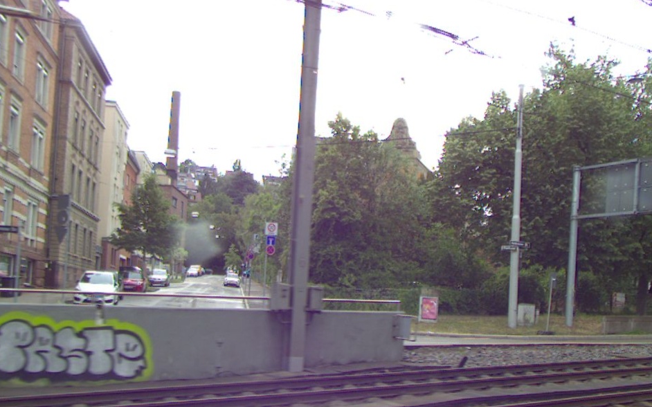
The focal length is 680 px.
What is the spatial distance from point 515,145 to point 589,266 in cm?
870

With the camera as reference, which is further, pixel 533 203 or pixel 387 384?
pixel 533 203

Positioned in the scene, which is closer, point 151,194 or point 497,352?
point 497,352

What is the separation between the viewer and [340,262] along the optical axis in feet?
118

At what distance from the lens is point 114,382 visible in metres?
10.6

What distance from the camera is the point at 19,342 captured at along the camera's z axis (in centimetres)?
1036

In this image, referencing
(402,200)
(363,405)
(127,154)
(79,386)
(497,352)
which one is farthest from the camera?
(127,154)

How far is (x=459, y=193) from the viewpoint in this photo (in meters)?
33.2

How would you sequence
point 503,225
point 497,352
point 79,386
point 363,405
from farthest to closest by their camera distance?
point 503,225, point 497,352, point 79,386, point 363,405

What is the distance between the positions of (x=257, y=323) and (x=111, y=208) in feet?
166

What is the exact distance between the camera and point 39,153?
37.0 meters

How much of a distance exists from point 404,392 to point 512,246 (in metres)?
22.1

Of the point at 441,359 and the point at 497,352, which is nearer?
the point at 441,359

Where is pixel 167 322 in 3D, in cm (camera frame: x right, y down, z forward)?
(-280, 201, 1174)

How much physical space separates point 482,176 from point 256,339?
2298cm

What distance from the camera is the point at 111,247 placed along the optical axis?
2339 inches

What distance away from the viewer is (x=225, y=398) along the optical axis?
874 cm

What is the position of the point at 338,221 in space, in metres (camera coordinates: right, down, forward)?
(0.63, 0.95, 37.00)

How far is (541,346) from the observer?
55.7 ft

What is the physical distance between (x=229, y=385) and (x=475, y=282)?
3012 centimetres

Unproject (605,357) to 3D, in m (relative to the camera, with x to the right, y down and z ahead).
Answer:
(6.47, 3.44, 15.79)

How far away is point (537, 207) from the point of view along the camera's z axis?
113 feet

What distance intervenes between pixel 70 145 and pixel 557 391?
39.4 m
